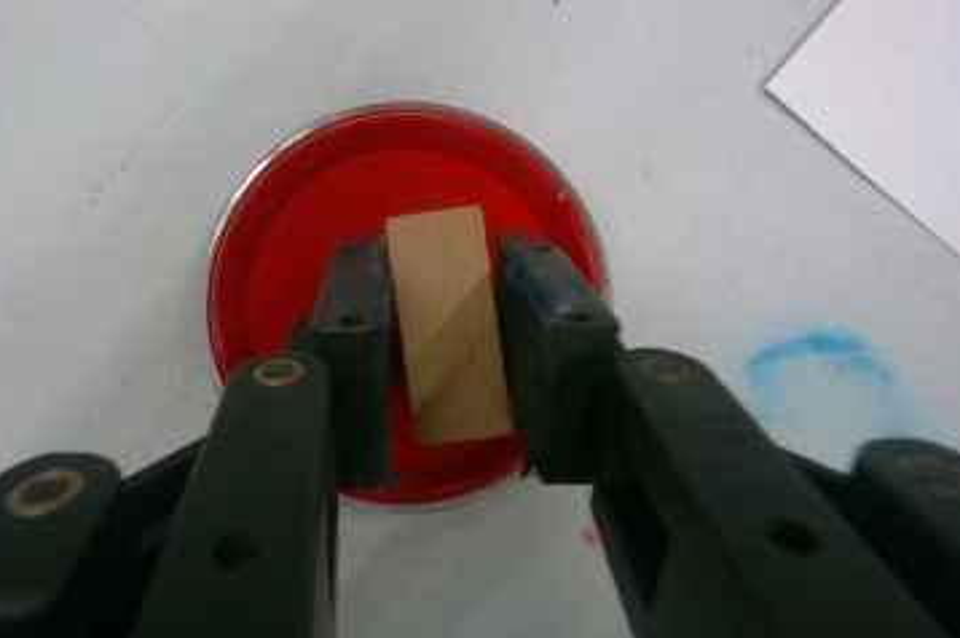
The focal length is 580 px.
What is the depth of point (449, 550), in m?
0.125
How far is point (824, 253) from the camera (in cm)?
12.3
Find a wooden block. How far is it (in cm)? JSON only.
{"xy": [435, 239], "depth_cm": 8.9}
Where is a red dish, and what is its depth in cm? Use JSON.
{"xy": [395, 159], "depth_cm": 11.5}
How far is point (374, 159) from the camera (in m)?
0.115
